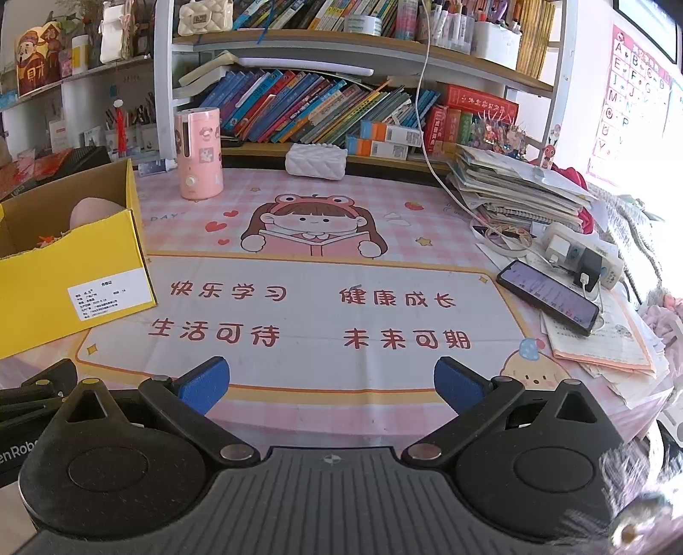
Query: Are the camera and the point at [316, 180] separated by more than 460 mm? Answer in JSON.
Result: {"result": true}
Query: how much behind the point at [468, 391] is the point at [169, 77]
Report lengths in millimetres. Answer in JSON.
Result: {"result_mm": 449}
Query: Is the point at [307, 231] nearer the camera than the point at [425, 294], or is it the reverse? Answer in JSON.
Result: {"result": "point at [425, 294]"}
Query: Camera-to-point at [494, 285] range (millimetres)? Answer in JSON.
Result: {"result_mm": 397}
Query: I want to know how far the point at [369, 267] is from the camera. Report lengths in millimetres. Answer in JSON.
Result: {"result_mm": 405}
